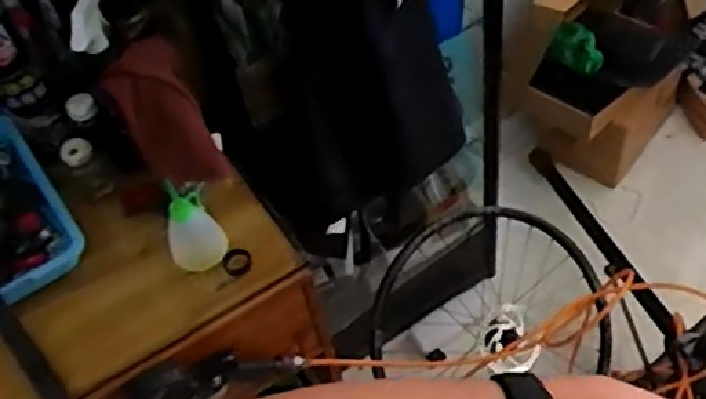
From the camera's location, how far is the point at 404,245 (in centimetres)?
153.1

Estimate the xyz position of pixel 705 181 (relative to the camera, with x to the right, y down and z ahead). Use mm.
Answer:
(1014, -51, 2165)

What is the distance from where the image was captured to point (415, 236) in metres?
1.558

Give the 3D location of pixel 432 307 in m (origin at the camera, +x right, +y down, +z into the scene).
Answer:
(0.184, 0.250, 1.779)

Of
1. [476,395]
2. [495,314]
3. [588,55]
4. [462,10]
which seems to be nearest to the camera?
[476,395]

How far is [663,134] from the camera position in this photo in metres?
2.203

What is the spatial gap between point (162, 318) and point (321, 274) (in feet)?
2.242

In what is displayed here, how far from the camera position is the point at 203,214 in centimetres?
94.4

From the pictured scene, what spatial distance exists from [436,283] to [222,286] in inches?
33.38

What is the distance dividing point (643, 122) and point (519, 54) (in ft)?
1.366

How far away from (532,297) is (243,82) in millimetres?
810

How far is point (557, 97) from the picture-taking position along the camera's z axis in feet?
6.419

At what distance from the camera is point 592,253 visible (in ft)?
7.250

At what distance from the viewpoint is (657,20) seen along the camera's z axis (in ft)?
7.108

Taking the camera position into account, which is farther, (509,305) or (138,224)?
(509,305)

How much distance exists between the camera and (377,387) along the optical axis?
0.448m

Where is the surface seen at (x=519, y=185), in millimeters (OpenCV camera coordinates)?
(492, -41, 2254)

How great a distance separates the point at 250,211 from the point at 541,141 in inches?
51.75

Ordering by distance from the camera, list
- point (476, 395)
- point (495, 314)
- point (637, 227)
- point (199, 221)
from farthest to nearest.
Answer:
point (637, 227) > point (495, 314) > point (199, 221) > point (476, 395)

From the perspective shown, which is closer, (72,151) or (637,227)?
(72,151)

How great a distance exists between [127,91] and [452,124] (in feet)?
1.949

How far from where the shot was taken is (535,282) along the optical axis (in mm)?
1616

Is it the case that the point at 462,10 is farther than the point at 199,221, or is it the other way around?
the point at 462,10
